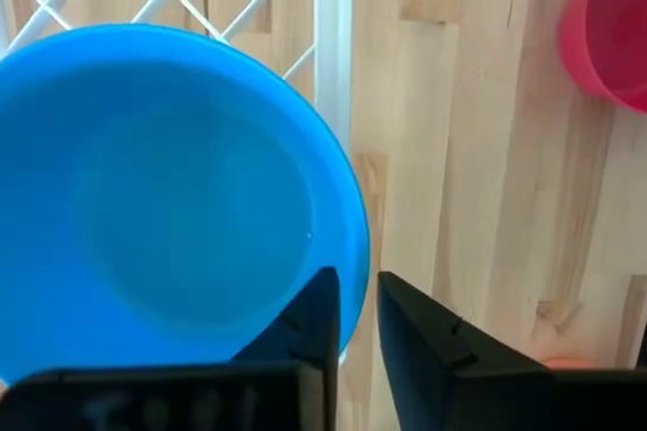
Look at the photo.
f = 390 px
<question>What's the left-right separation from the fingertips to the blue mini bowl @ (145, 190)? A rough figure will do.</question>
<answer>Looks like 7cm to the left.</answer>
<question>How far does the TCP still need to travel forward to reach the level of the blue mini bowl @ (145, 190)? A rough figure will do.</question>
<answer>About 4cm.</answer>
